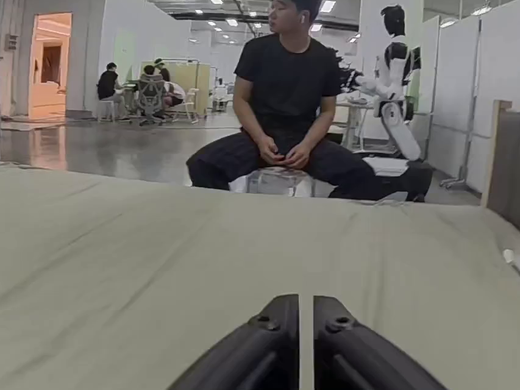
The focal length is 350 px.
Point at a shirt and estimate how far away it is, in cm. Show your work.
Pixel: (292, 84)
Edges: (252, 84), (339, 84)
Size in pixels = 339 - 252 = 87 px
Real size: about 40.6 cm
Distance from the camera = focal length * real size / size in pixels = 350 * 40.6 / 87 = 163.3 cm
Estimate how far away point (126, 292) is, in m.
0.46
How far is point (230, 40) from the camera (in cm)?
713.2
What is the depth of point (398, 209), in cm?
103.2
